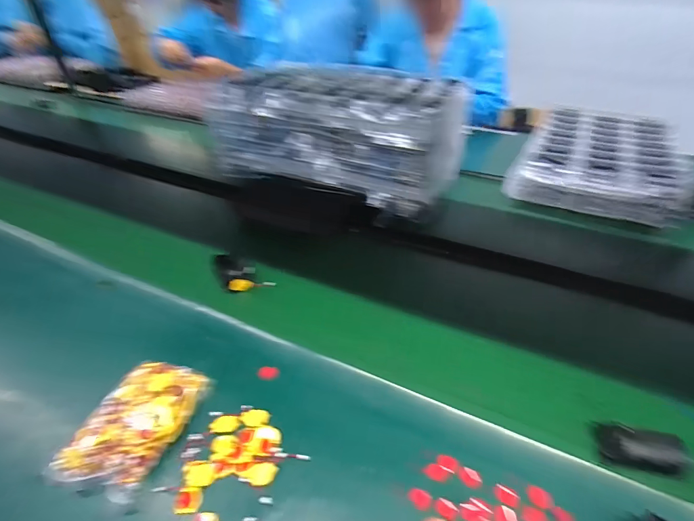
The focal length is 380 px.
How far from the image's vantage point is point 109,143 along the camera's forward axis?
1430 mm

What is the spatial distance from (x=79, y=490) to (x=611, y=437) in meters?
0.536

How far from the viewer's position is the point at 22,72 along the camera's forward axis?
55.16 inches

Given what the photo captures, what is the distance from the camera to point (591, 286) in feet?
2.220

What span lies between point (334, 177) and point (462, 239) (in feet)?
0.985

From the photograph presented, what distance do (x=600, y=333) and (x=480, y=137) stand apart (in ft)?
2.464

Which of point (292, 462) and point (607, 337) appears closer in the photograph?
point (292, 462)

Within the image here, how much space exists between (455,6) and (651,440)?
1.171 metres

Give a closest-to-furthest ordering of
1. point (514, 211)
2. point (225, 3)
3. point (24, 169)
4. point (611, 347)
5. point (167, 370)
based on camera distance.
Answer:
point (167, 370) < point (611, 347) < point (514, 211) < point (24, 169) < point (225, 3)

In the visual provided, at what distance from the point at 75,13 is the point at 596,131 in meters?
1.895

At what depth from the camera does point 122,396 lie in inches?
16.52

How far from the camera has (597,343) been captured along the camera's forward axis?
26.41 inches

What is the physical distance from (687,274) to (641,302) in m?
0.412

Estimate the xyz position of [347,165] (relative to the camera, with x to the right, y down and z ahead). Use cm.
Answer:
(0.2, -17.9, 72.9)

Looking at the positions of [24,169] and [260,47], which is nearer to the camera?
[24,169]

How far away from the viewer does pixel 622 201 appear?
0.709 metres

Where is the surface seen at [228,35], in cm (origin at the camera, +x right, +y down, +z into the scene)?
(-42.2, -79.9, 139.8)

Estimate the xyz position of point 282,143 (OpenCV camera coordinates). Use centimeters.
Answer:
(-13.0, -23.6, 78.6)

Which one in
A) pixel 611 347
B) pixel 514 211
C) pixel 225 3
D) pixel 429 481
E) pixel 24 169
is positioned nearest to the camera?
pixel 429 481

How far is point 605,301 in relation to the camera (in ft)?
2.190

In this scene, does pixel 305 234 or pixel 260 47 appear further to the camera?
pixel 260 47

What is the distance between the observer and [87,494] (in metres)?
0.366

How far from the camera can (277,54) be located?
140.3 cm
